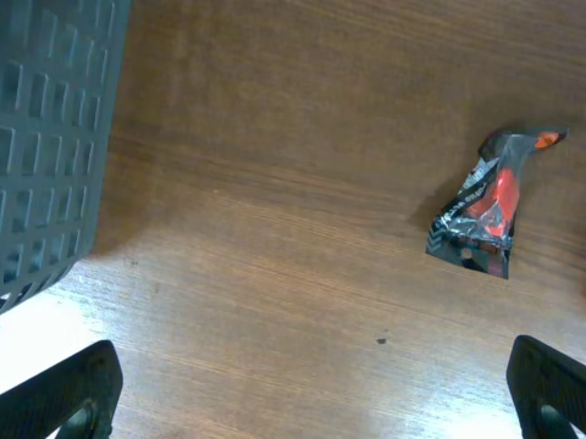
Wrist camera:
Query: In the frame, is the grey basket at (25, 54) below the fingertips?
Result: No.
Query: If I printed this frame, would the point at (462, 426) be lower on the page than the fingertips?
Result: Yes.
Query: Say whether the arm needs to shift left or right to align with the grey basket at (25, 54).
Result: Left.
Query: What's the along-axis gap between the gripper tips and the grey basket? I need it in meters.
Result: 0.173 m.
